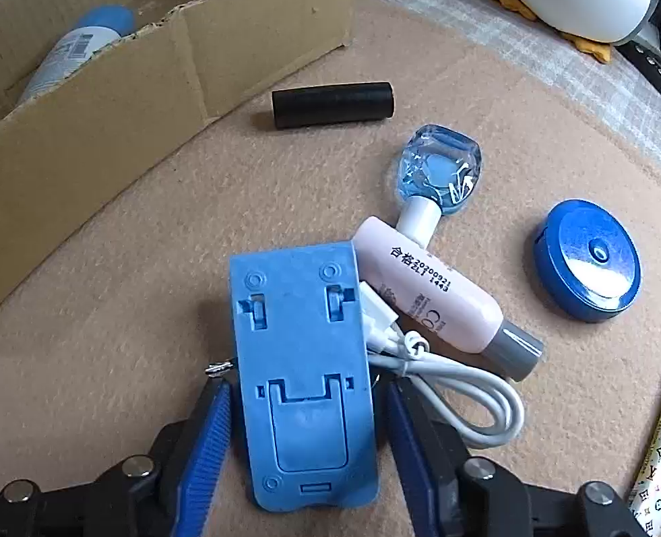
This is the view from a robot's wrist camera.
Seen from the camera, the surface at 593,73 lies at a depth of 22.0 centimetres.
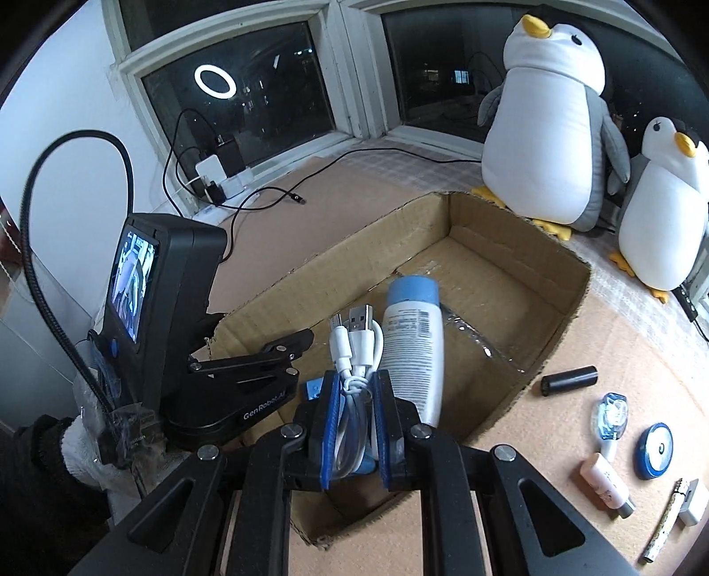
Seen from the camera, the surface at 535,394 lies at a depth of 16.9 centimetres.
